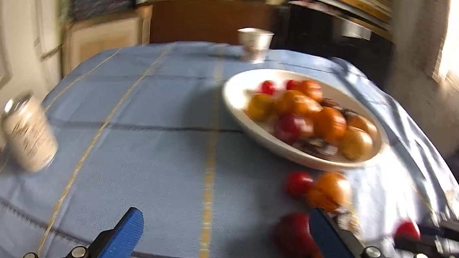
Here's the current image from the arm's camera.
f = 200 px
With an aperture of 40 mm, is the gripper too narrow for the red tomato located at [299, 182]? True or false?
False
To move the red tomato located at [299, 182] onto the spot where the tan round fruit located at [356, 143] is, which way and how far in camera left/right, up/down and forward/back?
Right: 91 mm; up: 40 mm; forward: 31 mm
